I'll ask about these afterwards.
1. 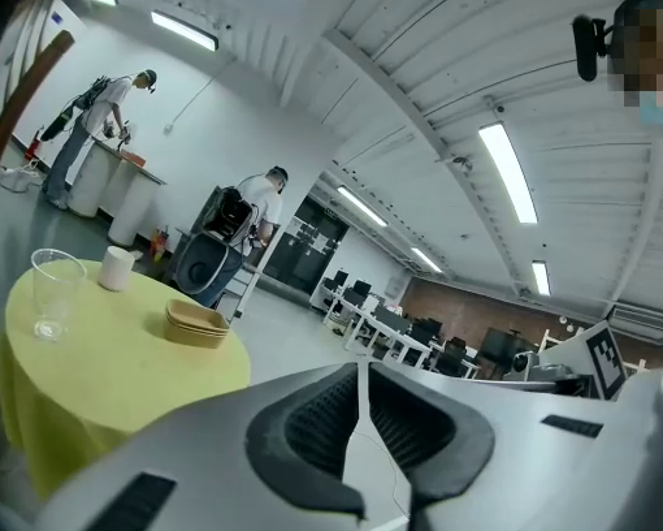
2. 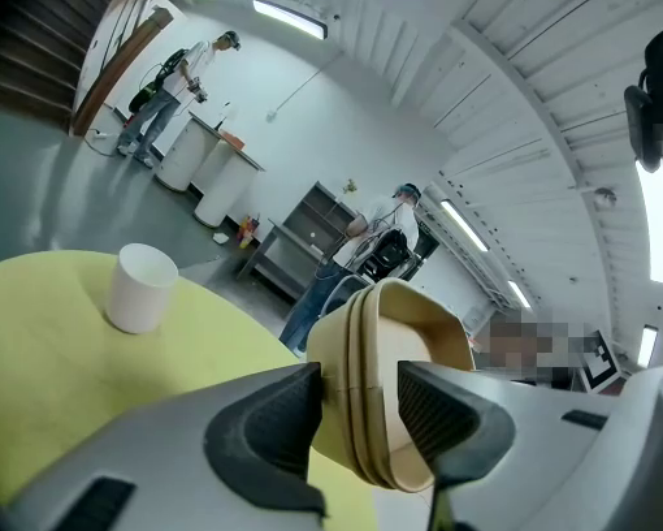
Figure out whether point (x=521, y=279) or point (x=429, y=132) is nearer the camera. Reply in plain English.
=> Point (x=429, y=132), I think.
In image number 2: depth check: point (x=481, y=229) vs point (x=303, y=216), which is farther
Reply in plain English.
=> point (x=481, y=229)
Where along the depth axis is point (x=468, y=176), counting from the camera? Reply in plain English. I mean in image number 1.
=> Estimated at 1.85 metres.
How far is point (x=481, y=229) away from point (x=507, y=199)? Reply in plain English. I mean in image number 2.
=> They're about 0.96 metres apart.
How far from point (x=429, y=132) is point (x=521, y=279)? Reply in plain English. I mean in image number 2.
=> It's about 3.40 metres.
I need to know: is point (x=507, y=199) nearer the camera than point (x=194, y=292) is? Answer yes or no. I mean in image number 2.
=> No.
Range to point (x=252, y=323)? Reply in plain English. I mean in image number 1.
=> It's about 2.46 metres away.
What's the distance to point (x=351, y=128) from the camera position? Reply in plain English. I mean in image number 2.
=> It's about 1.92 metres away.
